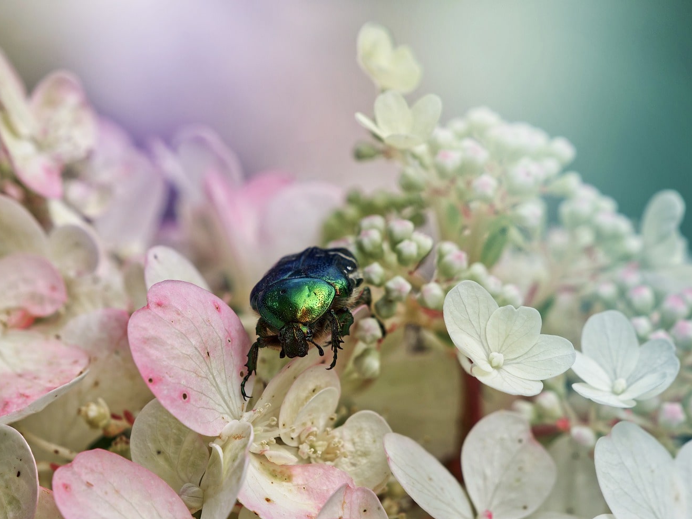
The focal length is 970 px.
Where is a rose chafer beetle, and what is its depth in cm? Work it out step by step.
Location: (305, 305)
Opposite edges: (240, 383), (352, 256)
Apparent size = √((352 - 240)² + (383 - 256)²) = 169 px
Real size ≈ 1.7 cm
Depth = focal length · real size / apparent size = 970 · 1.7 / 169 = 9.8 cm
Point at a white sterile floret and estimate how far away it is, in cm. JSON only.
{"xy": [495, 500], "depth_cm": 10.2}
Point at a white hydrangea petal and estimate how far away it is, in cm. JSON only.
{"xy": [639, 485], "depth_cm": 9.8}
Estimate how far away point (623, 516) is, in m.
0.10
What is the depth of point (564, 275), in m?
0.12
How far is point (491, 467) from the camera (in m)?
0.10
